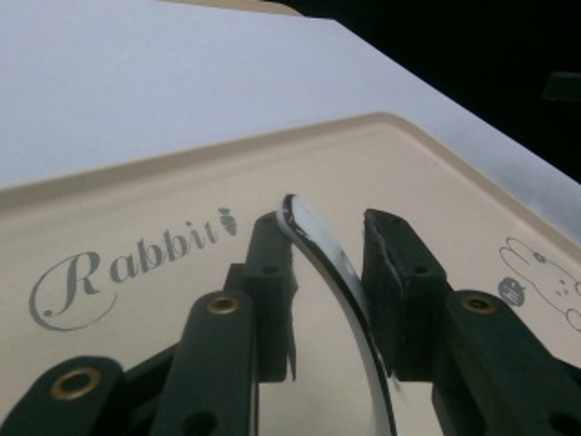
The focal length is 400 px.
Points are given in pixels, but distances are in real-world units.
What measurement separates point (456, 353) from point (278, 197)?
0.591 feet

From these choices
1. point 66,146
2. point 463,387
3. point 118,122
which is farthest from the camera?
point 118,122

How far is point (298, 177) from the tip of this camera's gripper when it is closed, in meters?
0.15

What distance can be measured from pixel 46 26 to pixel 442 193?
32.7cm

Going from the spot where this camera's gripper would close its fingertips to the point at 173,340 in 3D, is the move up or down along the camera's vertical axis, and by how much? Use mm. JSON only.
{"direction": "down", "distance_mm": 39}

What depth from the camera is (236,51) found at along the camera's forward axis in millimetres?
378

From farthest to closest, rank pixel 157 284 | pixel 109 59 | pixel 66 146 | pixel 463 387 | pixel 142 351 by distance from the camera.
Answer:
1. pixel 109 59
2. pixel 66 146
3. pixel 157 284
4. pixel 142 351
5. pixel 463 387

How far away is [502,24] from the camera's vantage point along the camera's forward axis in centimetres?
87.1

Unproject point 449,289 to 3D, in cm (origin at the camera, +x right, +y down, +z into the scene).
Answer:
(3.1, 1.4, 7.6)

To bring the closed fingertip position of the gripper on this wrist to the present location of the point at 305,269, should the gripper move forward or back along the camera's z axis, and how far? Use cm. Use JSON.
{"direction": "forward", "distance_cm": 9.0}

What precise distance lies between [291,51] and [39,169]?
321mm

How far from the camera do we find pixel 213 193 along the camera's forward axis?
21.8cm

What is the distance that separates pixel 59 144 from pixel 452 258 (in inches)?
9.69

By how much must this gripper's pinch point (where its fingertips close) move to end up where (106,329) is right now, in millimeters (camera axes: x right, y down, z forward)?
(-77, 33, 30)

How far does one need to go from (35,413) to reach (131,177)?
0.16m

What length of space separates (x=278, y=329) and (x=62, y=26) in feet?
1.04

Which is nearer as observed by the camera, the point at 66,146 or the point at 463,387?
the point at 463,387

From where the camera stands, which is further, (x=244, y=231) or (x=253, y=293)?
(x=244, y=231)

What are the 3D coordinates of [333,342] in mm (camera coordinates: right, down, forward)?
(19, 56, 178)

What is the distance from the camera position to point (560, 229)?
1.208 ft

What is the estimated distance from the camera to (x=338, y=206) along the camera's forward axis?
25.6 centimetres

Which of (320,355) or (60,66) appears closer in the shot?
(320,355)

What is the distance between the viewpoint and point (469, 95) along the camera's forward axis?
96.4cm

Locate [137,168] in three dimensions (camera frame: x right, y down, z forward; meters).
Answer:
(-0.078, -0.025, 0.200)

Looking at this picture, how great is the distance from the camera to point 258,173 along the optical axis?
0.25m

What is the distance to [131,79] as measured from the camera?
275 millimetres

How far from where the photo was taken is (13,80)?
0.740 feet
